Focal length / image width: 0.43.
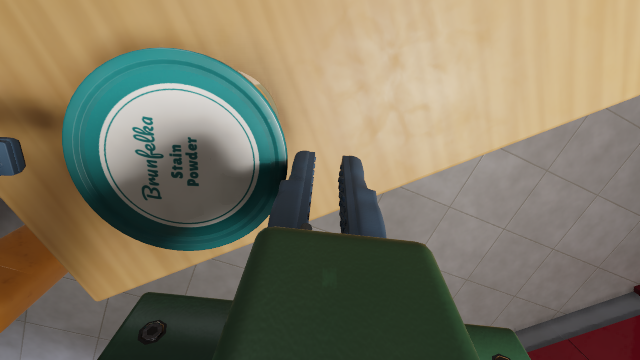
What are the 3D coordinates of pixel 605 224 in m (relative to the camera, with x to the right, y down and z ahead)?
(1.493, 0.233, 1.498)

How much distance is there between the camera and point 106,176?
148 millimetres

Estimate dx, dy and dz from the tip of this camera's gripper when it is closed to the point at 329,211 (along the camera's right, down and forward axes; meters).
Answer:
(0.006, 0.043, 0.148)

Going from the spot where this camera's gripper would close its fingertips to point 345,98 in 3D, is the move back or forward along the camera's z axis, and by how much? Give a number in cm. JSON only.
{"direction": "forward", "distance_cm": 10.6}

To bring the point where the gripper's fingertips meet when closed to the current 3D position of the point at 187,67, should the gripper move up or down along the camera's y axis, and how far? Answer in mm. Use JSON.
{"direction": "up", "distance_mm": 45}

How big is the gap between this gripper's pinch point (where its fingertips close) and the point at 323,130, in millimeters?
122

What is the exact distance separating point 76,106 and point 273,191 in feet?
0.330

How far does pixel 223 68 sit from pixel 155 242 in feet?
0.342

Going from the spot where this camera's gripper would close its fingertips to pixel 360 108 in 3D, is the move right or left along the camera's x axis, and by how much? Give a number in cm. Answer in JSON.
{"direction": "right", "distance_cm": 3.5}

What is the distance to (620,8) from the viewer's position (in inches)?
10.41

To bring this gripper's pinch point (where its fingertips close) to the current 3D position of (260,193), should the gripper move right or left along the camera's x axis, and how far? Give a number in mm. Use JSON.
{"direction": "left", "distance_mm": 38}

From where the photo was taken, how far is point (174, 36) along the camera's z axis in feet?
0.801

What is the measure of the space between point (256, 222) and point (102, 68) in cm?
10.4

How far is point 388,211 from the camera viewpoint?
1.367 m

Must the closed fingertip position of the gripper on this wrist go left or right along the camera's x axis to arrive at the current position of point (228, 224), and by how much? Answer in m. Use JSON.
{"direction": "left", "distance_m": 0.058}

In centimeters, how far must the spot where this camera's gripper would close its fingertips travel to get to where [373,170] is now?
14.4

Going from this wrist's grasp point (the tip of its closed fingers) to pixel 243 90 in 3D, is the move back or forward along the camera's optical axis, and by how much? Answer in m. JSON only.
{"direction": "back", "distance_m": 0.027}

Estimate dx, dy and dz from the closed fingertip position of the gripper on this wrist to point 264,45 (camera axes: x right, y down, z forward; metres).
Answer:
(-0.053, -0.110, 0.084)

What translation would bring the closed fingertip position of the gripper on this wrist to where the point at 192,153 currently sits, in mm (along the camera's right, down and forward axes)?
(-71, -6, -18)

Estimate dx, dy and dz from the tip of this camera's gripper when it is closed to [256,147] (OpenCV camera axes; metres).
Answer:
(-0.038, -0.009, -0.014)
